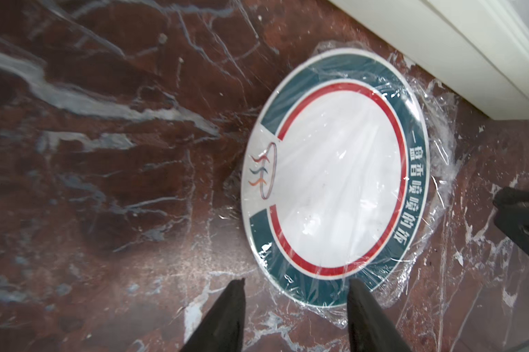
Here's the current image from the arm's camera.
Along the approach direction, how far must the gripper still advance to reach the plate located at column 336, row 159? Roughly is fine. Answer: Roughly 103 mm ahead of the tips.
so is the plate located at column 336, row 159 left of the tool tip or what
True or false? Answer: false
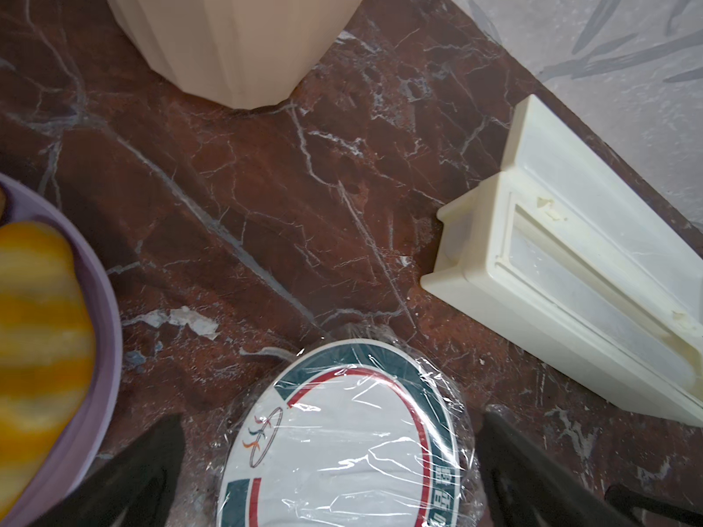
Along the approach direction, how far must the gripper still advance to reach the purple plate located at column 64, row 467? Roughly is fine. Answer: Roughly 21 mm ahead of the tips.
so is the purple plate located at column 64, row 467 left of the tool tip or what
True or false? Answer: true
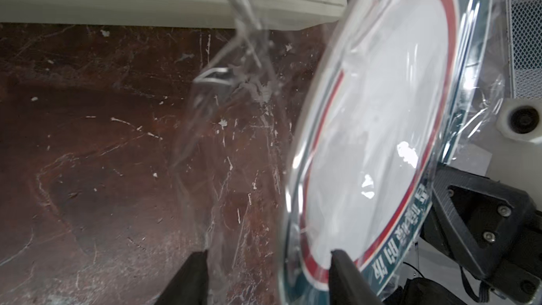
Along the approach direction, how far must the gripper still advance to reach the plate located at column 388, row 99? Roughly is fine. Answer: Roughly 47 mm ahead of the tips.
so is the plate located at column 388, row 99 left of the tool tip or what
True or false? Answer: false
